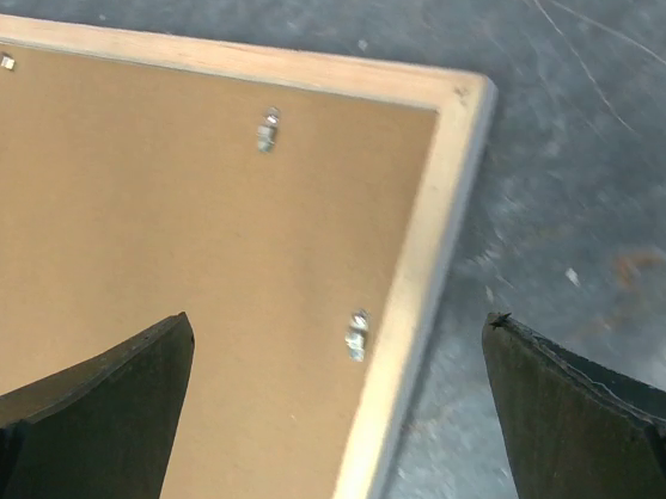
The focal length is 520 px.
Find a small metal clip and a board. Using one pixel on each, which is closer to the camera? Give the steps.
Small metal clip: pixel (268, 129), depth ≈ 27.0 cm
Board: pixel (103, 213), depth ≈ 32.8 cm
Compare the depths: 27.0 < 32.8
Closer: small metal clip
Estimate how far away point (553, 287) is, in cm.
20.6
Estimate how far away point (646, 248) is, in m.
0.191
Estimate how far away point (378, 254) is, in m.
0.239
